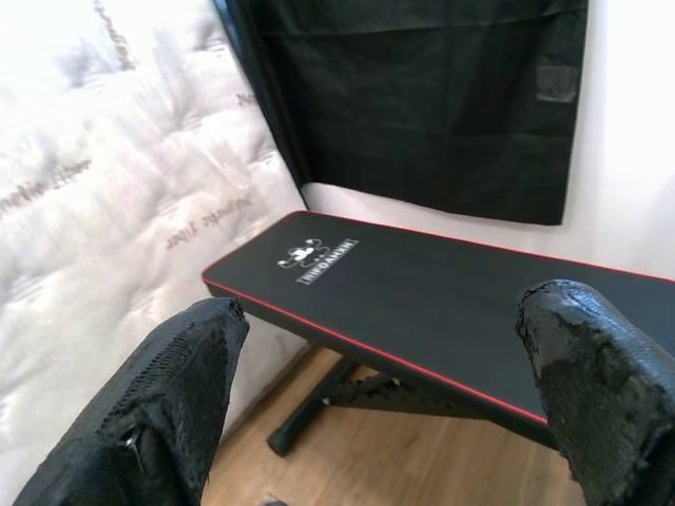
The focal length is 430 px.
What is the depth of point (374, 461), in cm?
87.3
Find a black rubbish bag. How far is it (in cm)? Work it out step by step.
Location: (437, 104)
Edges: (265, 112), (576, 112)
Span in the image = 576 - 265 = 311 px
Actual span ≈ 63.7 cm
Distance = focal length × actual span / span in the image = 430 × 63.7 / 311 = 88.1 cm
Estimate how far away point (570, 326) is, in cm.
8.1
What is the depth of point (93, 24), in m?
0.733
